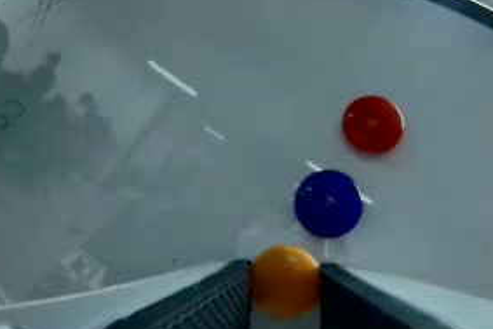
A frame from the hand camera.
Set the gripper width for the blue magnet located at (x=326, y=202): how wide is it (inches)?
Somewhere near 1.1 inches.

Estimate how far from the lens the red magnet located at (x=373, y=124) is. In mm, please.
About 111 millimeters.

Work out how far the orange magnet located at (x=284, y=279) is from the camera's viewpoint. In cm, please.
It's about 9.8 centimeters away.

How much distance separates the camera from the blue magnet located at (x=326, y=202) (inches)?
Roughly 4.0 inches.

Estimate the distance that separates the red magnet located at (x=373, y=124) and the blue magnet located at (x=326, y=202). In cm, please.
About 4.0 centimeters.

